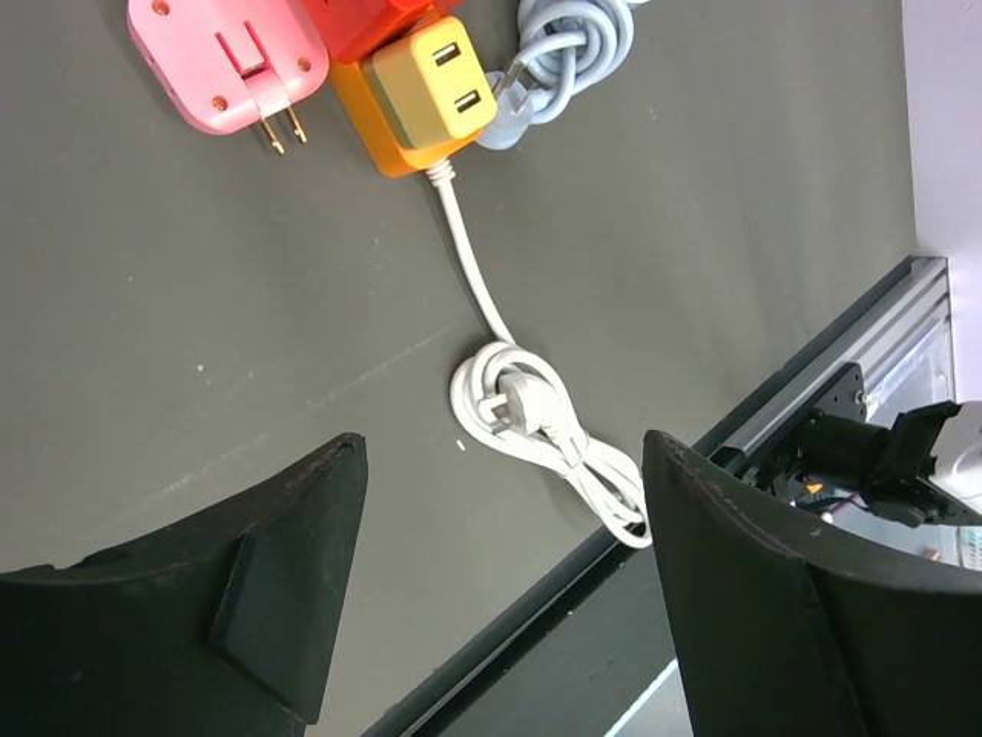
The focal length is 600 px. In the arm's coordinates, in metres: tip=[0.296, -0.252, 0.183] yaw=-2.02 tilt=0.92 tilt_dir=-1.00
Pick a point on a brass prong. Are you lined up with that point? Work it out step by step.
Brass prong: at (270, 134)
Going straight down, the gripper lands at: (308, 374)
Gap right in the picture ≈ -0.015 m
Gap up in the picture ≈ 0.107 m
Picture right, in the arm's axes = (cos(yaw), sin(yaw)) = (cos(-2.02), sin(-2.02)) = (-0.434, -0.901)
Picture up, in the arm's axes = (-sin(yaw), cos(yaw)) = (0.901, -0.434)
Move = gap right · picture right + gap up · picture up = -0.015 · (-0.434, -0.901) + 0.107 · (0.901, -0.434) = (0.103, -0.033) m
Goal = tip + move = (0.296, -0.252) + (0.103, -0.033) = (0.399, -0.285) m
Distance to move = √(0.103² + (-0.033)²) = 0.108 m
Lined up (within 0.02 m)? 0.108 ≥ 0.02, so no
